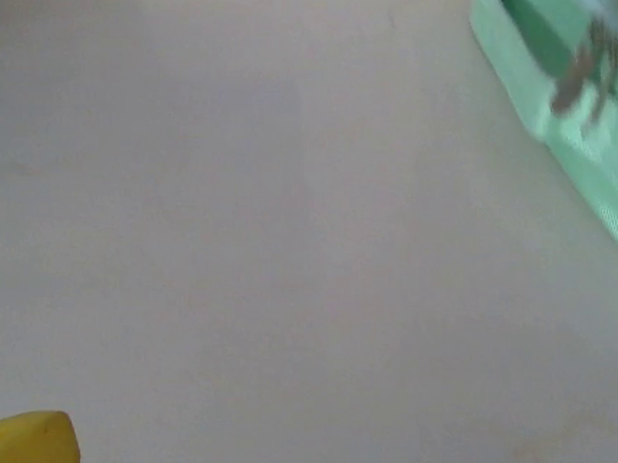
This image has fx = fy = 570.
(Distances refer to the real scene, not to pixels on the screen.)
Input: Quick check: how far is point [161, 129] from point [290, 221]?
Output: 10.5 cm
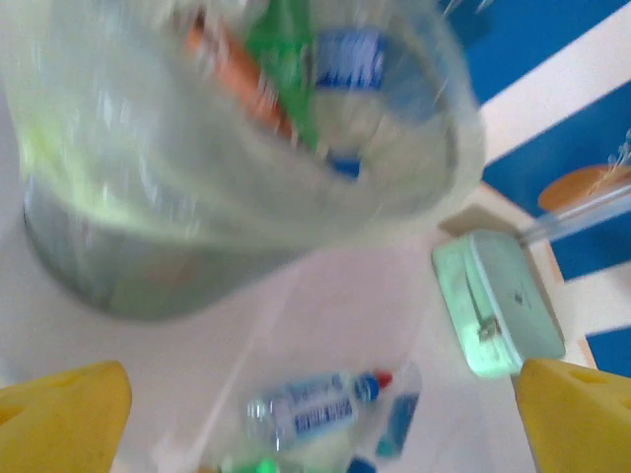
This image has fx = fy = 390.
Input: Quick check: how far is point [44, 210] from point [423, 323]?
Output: 54.5 cm
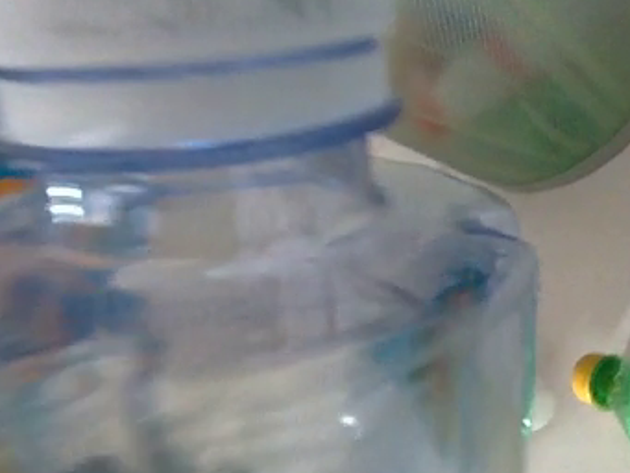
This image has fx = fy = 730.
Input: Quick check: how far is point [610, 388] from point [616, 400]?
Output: 1.9 cm
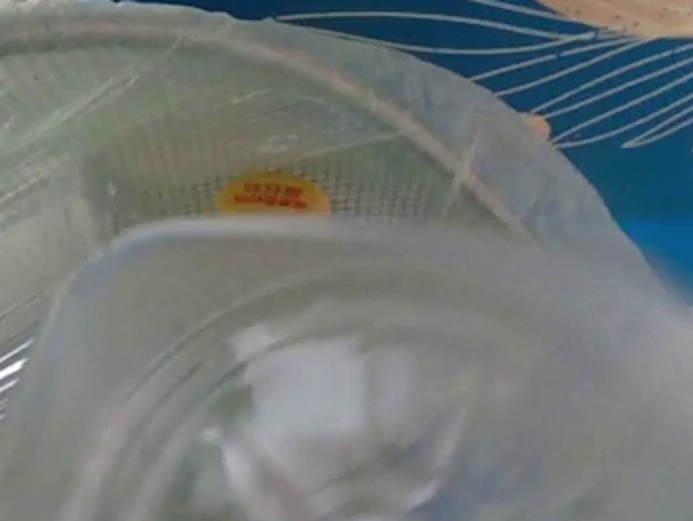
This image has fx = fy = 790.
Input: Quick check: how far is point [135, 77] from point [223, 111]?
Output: 2.5 cm
